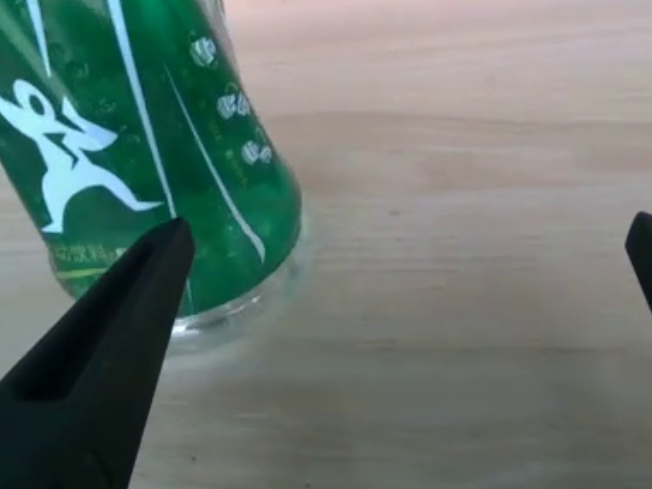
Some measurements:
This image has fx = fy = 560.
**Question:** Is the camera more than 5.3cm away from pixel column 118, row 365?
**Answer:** Yes.

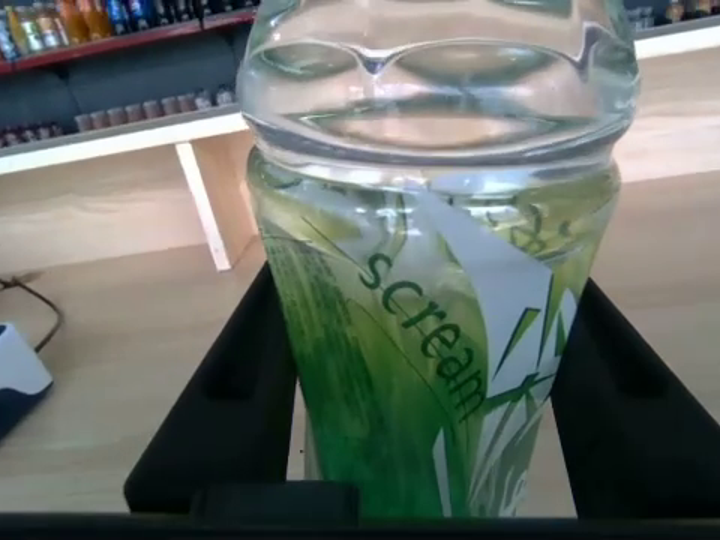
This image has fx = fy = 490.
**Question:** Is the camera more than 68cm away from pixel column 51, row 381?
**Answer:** No.

